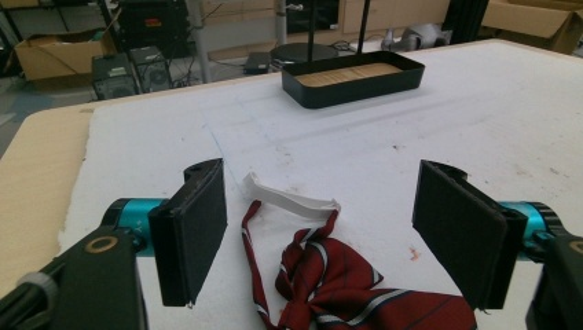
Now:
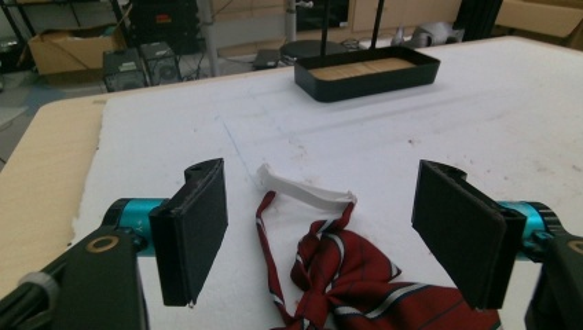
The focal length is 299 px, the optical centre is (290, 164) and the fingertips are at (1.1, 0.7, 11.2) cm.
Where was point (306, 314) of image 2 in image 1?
[289, 323]
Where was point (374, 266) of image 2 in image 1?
[357, 273]
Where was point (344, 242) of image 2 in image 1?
[327, 250]
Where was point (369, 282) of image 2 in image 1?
[351, 289]
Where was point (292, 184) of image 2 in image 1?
[277, 194]
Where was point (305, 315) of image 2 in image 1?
[288, 325]
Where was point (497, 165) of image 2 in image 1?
[478, 169]
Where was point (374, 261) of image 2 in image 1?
[357, 269]
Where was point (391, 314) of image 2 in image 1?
[372, 320]
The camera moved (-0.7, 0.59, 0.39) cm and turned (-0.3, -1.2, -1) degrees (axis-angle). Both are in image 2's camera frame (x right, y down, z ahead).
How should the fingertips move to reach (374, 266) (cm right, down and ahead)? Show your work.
Same point in image 1: (357, 273)
Lens distortion: small, but the shift is too small to rely on once the turn is undone
Depth ≈ 18.0 cm
Right of the camera = (x - centre x) × depth / focal length = (374 - 290) × 18.0 / 299 = 5.1 cm
Down from the camera = (y - centre y) × depth / focal length = (266 - 164) × 18.0 / 299 = 6.1 cm
Offset = (right, down, depth) - fingertips = (5.1, 6.1, 18.0) - (1.1, 0.7, 11.2) = (4.0, 5.4, 6.8) cm
Between the fingers? no
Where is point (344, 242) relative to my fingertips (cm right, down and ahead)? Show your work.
Same point in image 1: (327, 250)
Lens distortion: small
Corrected for the turn = (327, 250) rotated by (0.3, 1.2, 1) degrees = (332, 249)
Disparity in x = 332 - 344 = -12 px
Pixels from centre = 332 - 290 = 42 px
Depth = (focal length × move right - pixels from centre × move ahead) / disparity = (299 × (-0.7) - 42 × 0.39) / (-12) = (-209.3 - 16.38) / (-12) = -225.68 / (-12) = 18.8 cm
Right of the camera = (x - centre x) × depth / focal length = (344 - 290) × 18.8 / 299 = 3.4 cm
Down from the camera = (y - centre y) × depth / focal length = (242 - 164) × 18.8 / 299 = 4.9 cm
Offset = (right, down, depth) - fingertips = (3.4, 4.9, 18.8) - (1.1, 0.7, 11.2) = (2.3, 4.2, 7.6) cm
Between the fingers? no
